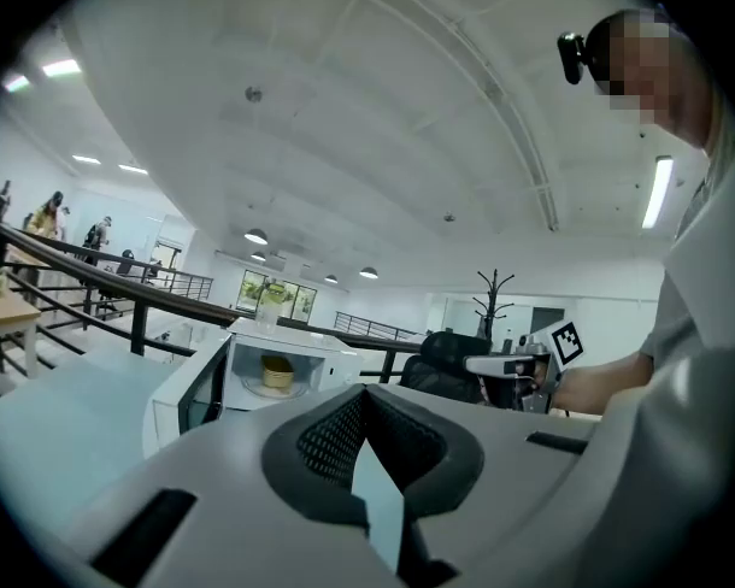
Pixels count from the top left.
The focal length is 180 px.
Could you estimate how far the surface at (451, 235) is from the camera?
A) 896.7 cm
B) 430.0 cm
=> B
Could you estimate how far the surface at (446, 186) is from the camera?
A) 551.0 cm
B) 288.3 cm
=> B
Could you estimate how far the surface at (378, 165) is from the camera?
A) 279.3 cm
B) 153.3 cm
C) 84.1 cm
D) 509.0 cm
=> A
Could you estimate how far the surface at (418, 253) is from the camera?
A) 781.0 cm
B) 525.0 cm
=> B
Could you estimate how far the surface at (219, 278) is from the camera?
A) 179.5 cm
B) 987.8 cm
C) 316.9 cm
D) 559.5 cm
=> D
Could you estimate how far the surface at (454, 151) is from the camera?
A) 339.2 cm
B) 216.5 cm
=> B
